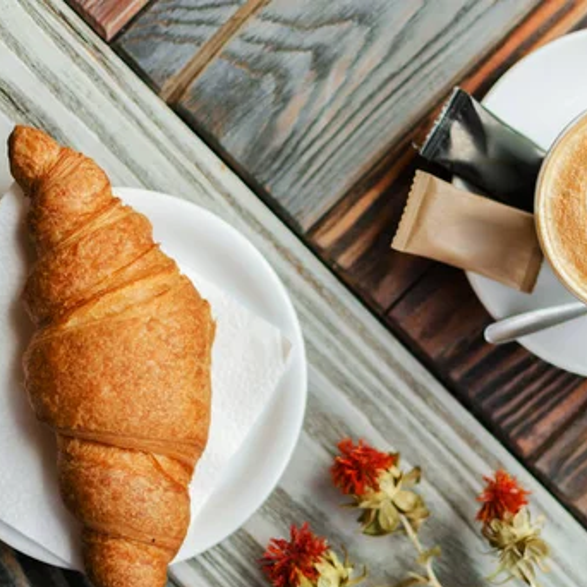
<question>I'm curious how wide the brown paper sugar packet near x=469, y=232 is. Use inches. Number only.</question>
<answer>1.1</answer>
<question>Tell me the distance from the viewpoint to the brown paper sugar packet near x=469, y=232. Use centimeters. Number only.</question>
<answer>56.2</answer>
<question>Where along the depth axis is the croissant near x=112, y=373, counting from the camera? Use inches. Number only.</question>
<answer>21.9</answer>
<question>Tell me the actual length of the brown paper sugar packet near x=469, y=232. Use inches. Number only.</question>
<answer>2.1</answer>
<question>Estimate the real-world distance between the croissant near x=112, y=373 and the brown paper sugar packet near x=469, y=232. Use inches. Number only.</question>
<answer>5.5</answer>
